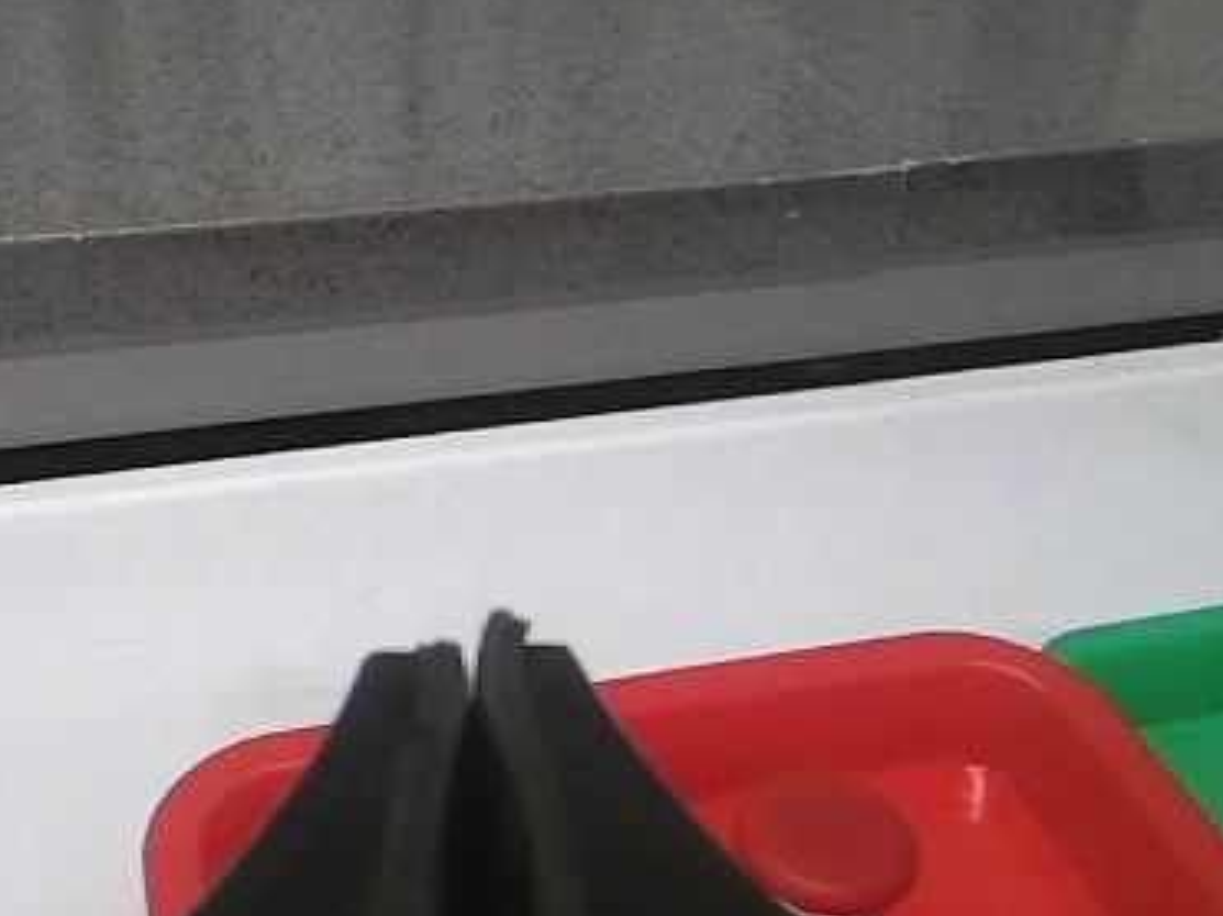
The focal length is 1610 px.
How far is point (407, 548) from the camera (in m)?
0.547
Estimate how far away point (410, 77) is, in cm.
64.7
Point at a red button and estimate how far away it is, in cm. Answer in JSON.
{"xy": [825, 841], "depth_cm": 33.8}
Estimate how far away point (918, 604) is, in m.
0.528
